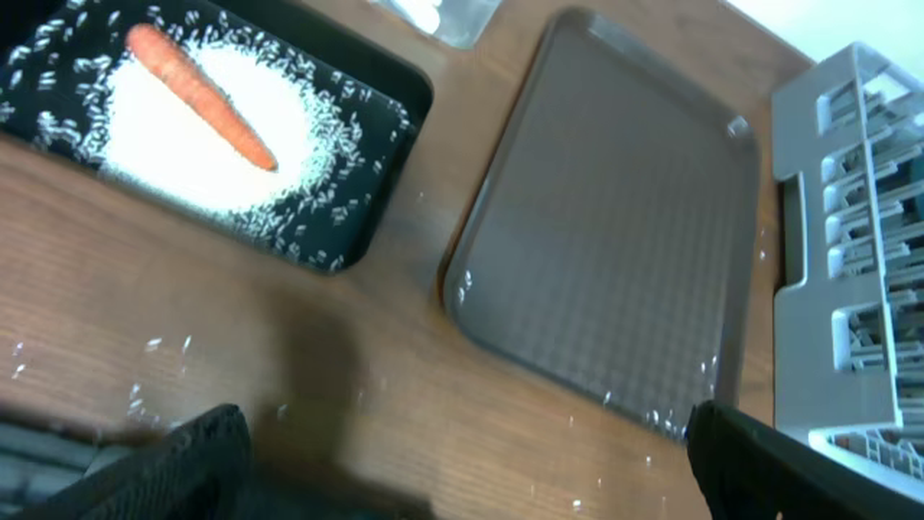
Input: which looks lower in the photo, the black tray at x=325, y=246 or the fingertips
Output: the fingertips
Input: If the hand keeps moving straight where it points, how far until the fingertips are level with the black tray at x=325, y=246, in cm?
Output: approx. 24.1 centimeters
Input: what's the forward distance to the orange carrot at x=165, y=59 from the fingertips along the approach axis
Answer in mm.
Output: approx. 268 millimeters
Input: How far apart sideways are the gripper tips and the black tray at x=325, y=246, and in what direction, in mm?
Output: left: 102 millimeters
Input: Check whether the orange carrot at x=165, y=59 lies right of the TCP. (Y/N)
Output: N
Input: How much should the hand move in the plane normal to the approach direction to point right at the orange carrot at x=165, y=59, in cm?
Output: left: 20.2 centimeters, up: 5.6 centimeters
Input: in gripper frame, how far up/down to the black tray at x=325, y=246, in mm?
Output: down: 69 millimeters
